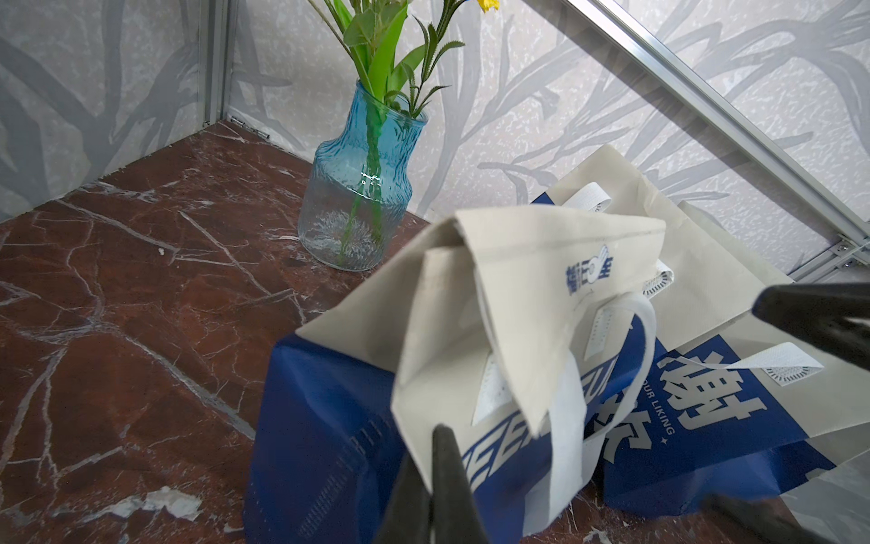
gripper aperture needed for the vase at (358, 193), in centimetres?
11.6 centimetres
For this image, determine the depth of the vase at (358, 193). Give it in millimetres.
340 millimetres
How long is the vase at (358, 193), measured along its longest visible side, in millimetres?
189 millimetres
